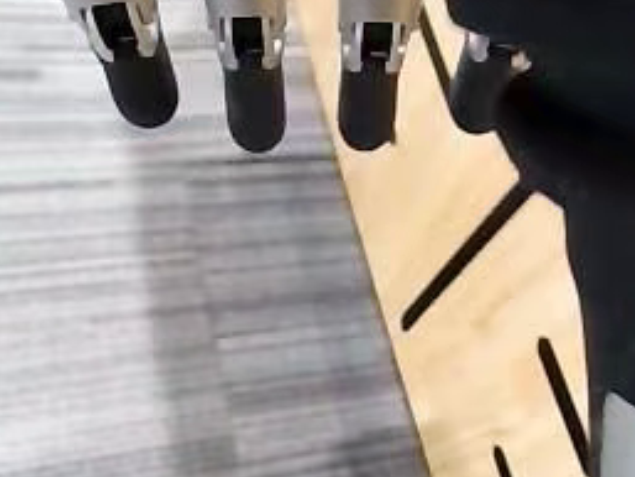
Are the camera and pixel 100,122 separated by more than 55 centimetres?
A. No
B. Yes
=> B
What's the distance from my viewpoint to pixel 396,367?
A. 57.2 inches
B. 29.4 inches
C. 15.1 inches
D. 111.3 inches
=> B
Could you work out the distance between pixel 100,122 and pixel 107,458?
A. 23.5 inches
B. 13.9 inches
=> B
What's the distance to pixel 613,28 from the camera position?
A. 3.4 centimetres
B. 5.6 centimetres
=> B
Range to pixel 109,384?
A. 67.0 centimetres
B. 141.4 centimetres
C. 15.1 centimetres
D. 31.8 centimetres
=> A
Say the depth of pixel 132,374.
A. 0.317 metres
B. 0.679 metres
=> B
